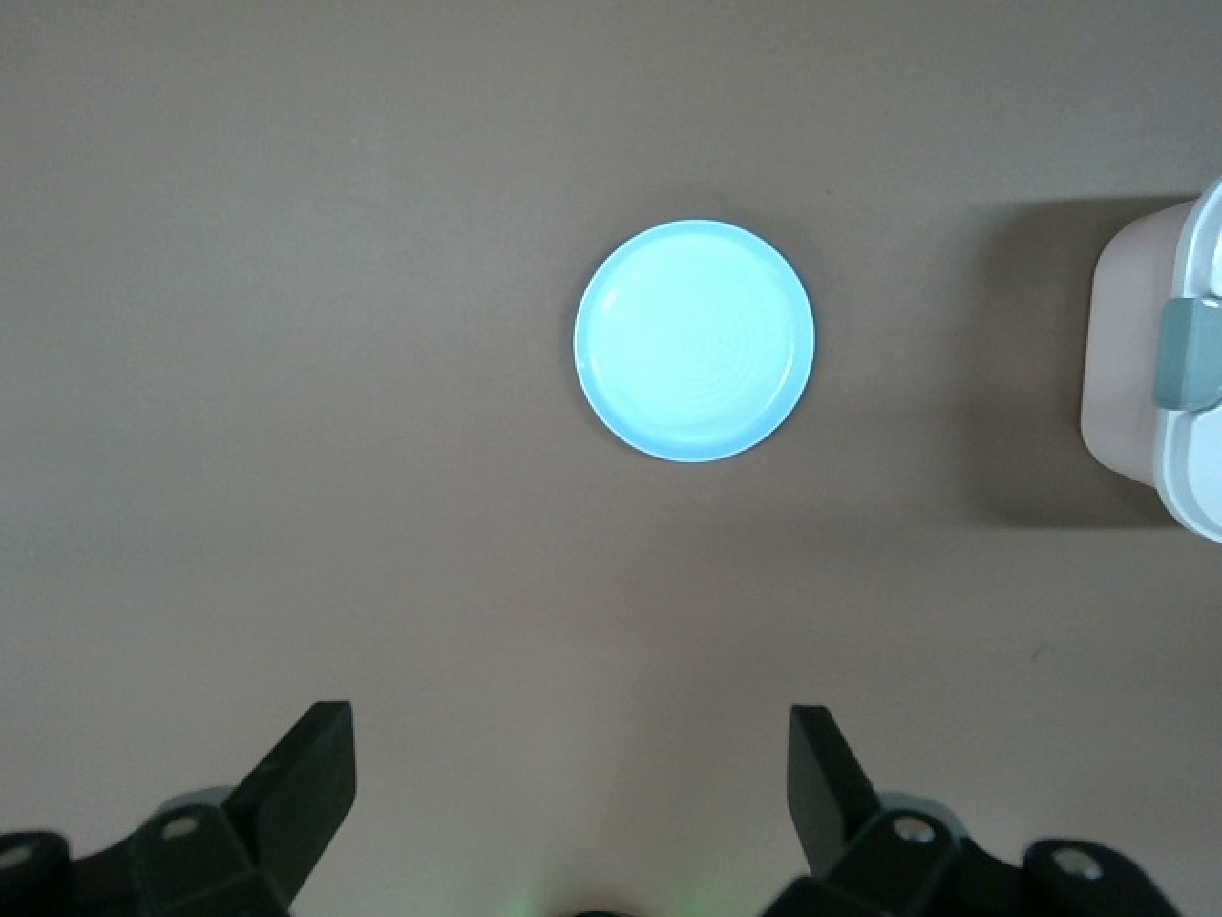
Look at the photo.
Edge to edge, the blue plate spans 18.5 centimeters.
